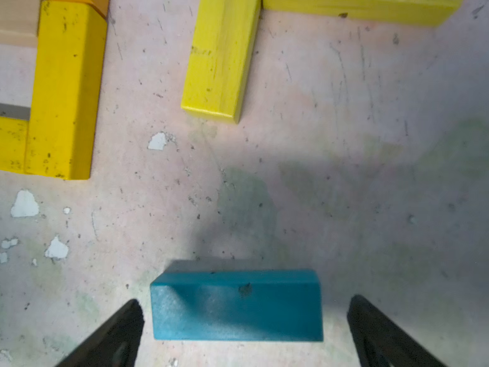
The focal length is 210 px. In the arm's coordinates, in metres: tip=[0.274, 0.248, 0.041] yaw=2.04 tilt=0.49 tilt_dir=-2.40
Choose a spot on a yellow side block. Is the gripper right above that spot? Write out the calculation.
Yellow side block: at (422, 7)
Going straight down, the gripper lands at: (243, 296)
Error right in the image ≈ 0.083 m
Error up in the image ≈ 0.130 m
Image right, in the arm's axes = (cos(yaw), sin(yaw)) = (cos(2.04), sin(2.04)) = (-0.452, 0.892)
Image up, in the arm's axes = (-sin(yaw), cos(yaw)) = (-0.892, -0.452)
Move = error right × image right + error up × image up = 0.083 × (-0.452, 0.892) + 0.130 × (-0.892, -0.452) = (-0.153, 0.015) m
New position = tip + move = (0.274, 0.248) + (-0.153, 0.015) = (0.121, 0.263) m
Distance to move = √((-0.153)² + 0.015²) = 0.154 m
Lined up (within 0.02 m)? 0.154 ≥ 0.02, so no
